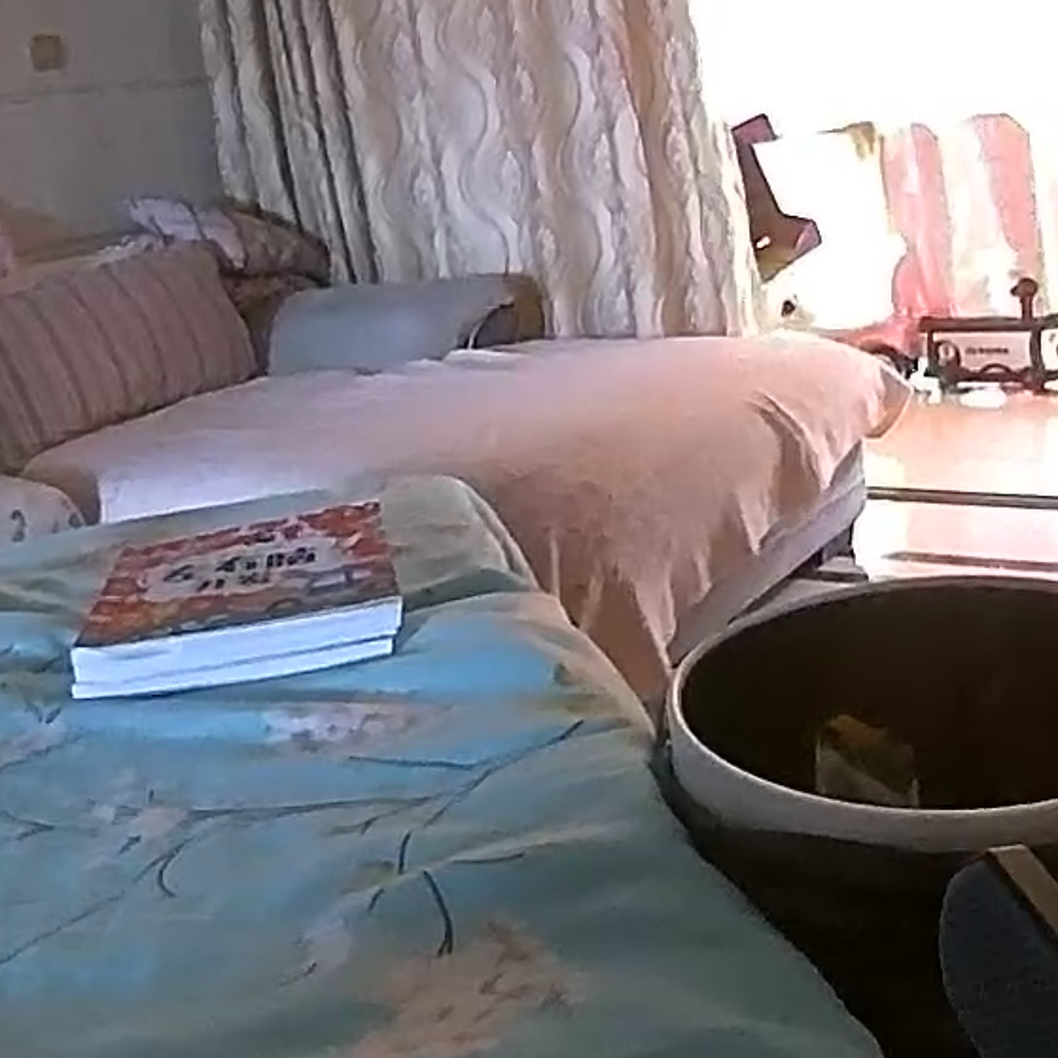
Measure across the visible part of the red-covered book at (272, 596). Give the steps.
Physical size: about 15.7 cm
Endpoints: (80, 632), (396, 574)
Apparent size = sqrt((396 - 80)^2 + (632 - 574)^2) = 321 px
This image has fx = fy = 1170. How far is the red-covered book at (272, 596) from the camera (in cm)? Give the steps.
Depth = focal length * physical size / apparent size = 1170 * 15.7 / 321 = 57.2 cm
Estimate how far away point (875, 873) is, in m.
0.29
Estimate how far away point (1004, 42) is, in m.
2.79
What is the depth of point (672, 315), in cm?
231.6
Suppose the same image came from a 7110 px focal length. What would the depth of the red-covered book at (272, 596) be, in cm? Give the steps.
Depth = focal length * physical size / apparent size = 7110 * 15.7 / 321 = 347.7 cm
